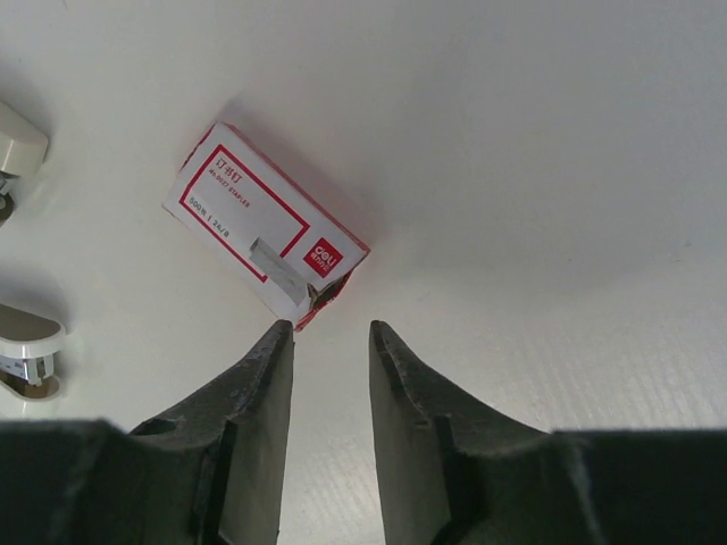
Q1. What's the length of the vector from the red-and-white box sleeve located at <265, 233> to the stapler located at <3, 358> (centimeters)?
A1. ~14.9 centimetres

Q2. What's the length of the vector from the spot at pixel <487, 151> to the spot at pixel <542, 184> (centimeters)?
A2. ~1.9 centimetres

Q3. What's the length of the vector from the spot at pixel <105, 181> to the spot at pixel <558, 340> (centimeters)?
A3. ~18.5 centimetres

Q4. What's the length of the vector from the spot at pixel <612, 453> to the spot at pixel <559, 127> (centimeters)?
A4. ~13.0 centimetres

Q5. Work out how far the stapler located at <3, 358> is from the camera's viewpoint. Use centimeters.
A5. ~21.3 centimetres

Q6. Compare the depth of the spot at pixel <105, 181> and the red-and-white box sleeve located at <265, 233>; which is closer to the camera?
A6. The red-and-white box sleeve located at <265, 233>

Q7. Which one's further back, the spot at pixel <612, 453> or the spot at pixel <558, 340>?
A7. The spot at pixel <558, 340>

